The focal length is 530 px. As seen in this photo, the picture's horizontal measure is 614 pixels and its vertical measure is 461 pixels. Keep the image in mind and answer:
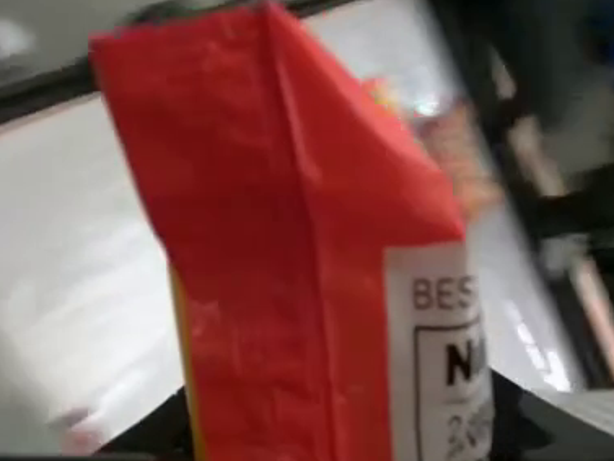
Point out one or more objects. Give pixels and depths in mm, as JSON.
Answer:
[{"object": "red-and-white packet", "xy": [303, 271], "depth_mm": 59}]

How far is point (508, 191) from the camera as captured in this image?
0.723 m

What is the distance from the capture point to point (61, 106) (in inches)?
12.40

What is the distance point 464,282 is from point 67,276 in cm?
28.5

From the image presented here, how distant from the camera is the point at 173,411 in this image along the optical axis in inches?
2.62

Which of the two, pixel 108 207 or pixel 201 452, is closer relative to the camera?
pixel 201 452

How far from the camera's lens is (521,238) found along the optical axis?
733 mm

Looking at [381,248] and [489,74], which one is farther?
[489,74]

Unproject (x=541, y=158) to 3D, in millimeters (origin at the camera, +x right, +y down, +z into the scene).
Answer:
(333, -101, 779)

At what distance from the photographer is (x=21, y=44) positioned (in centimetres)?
106.6

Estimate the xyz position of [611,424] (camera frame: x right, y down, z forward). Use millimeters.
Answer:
(382, 244, 672)

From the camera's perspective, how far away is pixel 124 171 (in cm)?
33.5

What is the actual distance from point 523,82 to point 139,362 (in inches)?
23.21

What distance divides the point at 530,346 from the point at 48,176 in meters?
0.606

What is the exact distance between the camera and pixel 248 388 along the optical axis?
59mm

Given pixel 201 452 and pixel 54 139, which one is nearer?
pixel 201 452

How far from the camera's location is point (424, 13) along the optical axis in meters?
0.675
